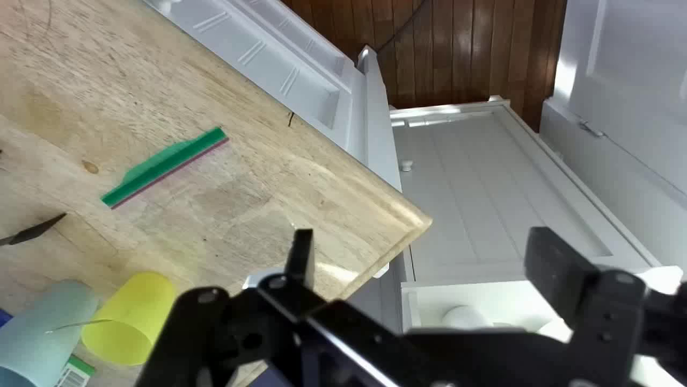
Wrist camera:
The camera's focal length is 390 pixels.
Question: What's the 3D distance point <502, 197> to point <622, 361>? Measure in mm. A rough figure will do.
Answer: Roughly 746 mm in a straight line.

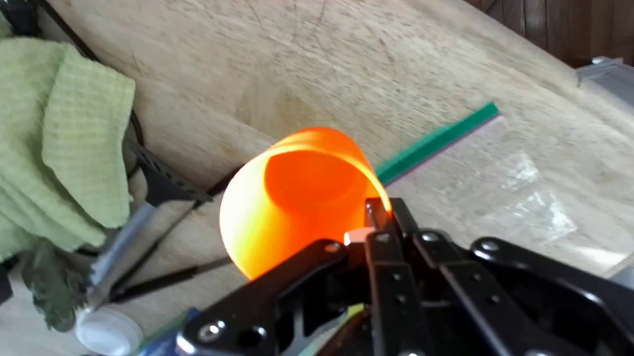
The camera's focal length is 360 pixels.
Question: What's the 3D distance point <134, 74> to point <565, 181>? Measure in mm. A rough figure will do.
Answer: Roughly 404 mm in a straight line.

